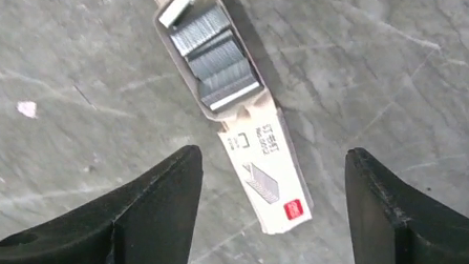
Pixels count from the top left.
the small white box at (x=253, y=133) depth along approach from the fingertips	4.5 cm.
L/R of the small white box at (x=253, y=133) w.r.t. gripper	Left.
